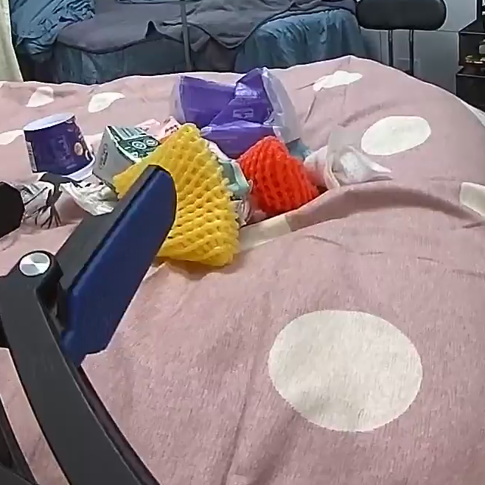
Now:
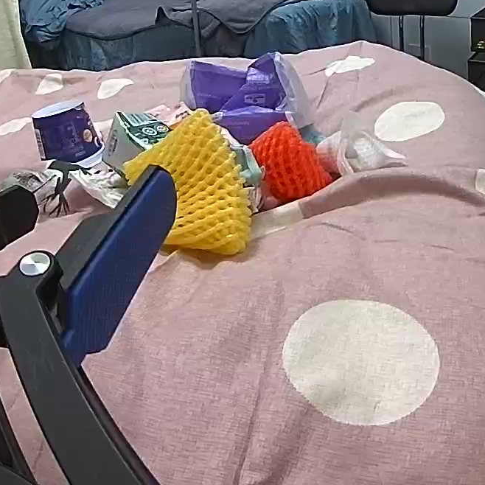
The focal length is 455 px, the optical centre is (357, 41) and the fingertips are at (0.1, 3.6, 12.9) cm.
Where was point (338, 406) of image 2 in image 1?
[323, 413]
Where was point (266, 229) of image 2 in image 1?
[254, 242]
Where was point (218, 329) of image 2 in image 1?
[206, 339]
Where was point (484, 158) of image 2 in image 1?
[470, 172]
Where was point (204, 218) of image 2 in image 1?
[193, 230]
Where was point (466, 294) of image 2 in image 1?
[451, 305]
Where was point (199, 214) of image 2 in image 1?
[188, 227]
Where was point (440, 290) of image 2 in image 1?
[424, 302]
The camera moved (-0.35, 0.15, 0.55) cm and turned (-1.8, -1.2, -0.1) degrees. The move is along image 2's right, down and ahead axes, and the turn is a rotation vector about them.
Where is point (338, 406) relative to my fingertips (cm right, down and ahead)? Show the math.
In image 1: (323, 413)
Lens distortion: too large to triangulate
Estimated depth ≈ 13.9 cm
Right of the camera ≈ -0.8 cm
Down from the camera ≈ 14.7 cm
From the fingertips = (right, down, depth) - fingertips = (-0.8, 14.7, 13.9) - (0.1, 3.6, 12.9) = (-0.9, 11.1, 1.0) cm
Would the fingertips close on that exact spot? no
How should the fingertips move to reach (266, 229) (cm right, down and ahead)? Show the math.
In image 1: (254, 242)
Lens distortion: too large to triangulate
Estimated depth ≈ 31.9 cm
Right of the camera ≈ -6.9 cm
Down from the camera ≈ 14.2 cm
From the fingertips = (right, down, depth) - fingertips = (-6.9, 14.2, 31.9) - (0.1, 3.6, 12.9) = (-7.0, 10.6, 19.0) cm
Would the fingertips close on that exact spot? no
